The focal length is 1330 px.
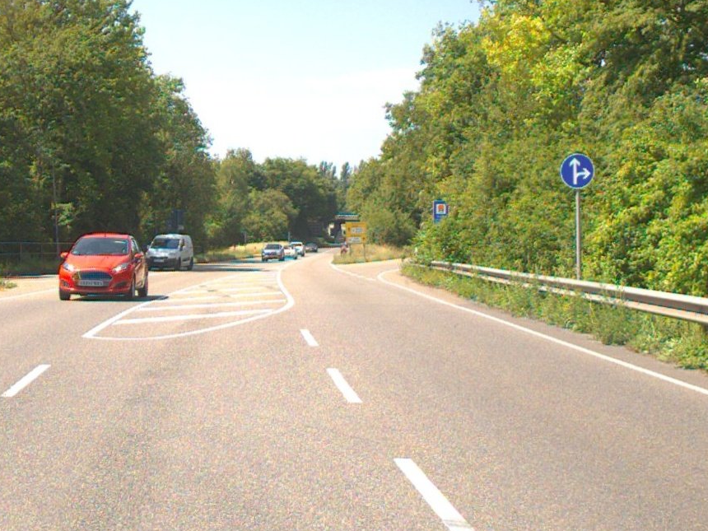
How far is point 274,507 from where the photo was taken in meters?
7.32

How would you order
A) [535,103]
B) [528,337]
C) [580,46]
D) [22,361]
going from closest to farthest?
[22,361] < [528,337] < [580,46] < [535,103]

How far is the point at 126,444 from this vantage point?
9.24 meters

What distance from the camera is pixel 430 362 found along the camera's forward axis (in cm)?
1578

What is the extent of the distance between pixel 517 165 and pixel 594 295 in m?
18.2

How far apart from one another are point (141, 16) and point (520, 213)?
45405 millimetres

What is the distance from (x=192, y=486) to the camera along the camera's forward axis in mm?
7865

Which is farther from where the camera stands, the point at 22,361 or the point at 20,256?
the point at 20,256

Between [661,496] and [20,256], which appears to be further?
[20,256]

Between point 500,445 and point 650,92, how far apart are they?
850 inches

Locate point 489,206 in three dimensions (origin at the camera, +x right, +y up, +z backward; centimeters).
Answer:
(402, 170, -4034)

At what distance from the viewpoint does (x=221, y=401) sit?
11.7m

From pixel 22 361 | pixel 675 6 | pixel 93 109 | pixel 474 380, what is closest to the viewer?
pixel 474 380

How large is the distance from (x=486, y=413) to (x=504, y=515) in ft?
13.0

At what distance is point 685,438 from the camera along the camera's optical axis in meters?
10.2

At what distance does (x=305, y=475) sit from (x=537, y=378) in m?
6.25

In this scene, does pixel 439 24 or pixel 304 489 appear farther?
pixel 439 24

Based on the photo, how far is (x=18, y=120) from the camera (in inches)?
2472

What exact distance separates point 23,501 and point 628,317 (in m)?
13.4

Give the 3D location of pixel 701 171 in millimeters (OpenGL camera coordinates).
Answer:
(5845, 1524, -23133)

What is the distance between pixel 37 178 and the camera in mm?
67062

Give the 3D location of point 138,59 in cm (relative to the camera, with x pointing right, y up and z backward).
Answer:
(-1140, 1042, -6965)

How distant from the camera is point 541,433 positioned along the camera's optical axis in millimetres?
10364
